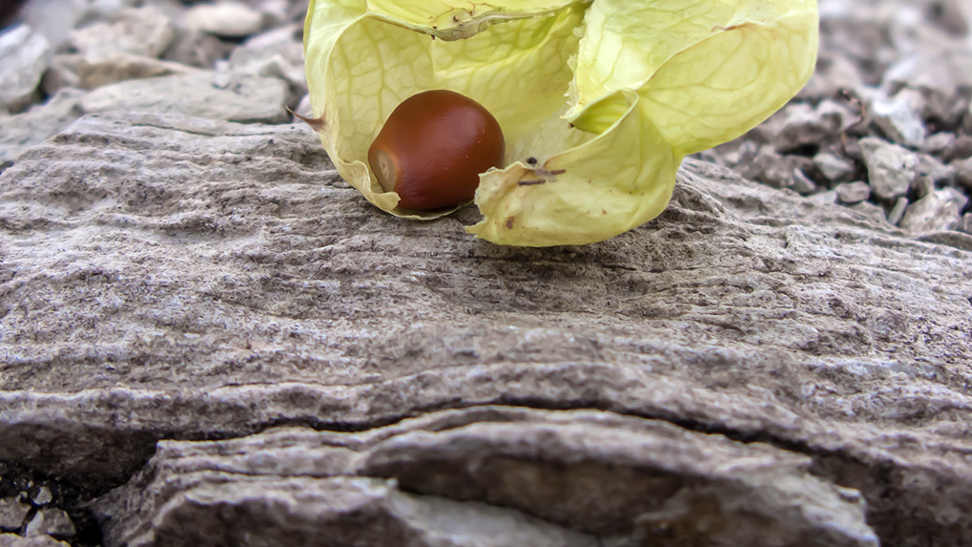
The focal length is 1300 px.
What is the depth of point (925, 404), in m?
0.086
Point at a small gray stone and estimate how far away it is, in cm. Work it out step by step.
Location: (196, 97)
Endpoints: (85, 94), (286, 97)
Span in the image = √((286 − 85)² + (97 − 94)²) = 201 px
True span ≈ 1.8 cm
Depth = focal length × true span ÷ span in the image = 1300 × 1.8 ÷ 201 = 11.6 cm
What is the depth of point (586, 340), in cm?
8.4
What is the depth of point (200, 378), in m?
0.085
